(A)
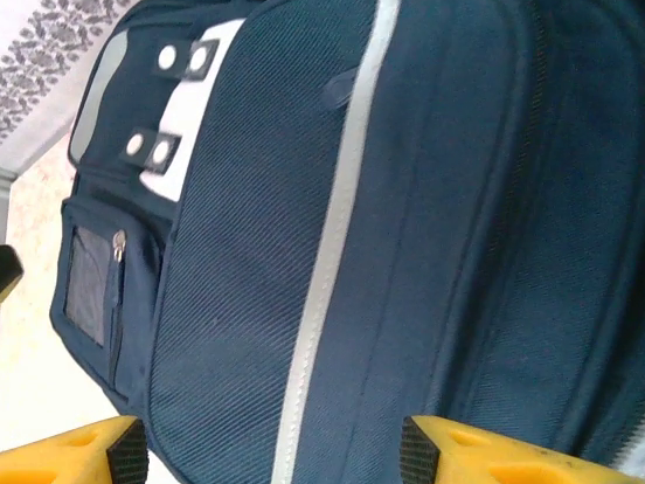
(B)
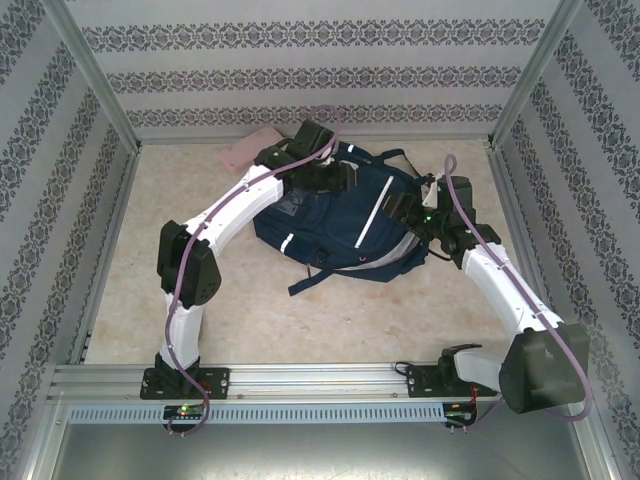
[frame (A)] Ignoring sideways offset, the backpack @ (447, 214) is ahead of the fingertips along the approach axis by 8cm.
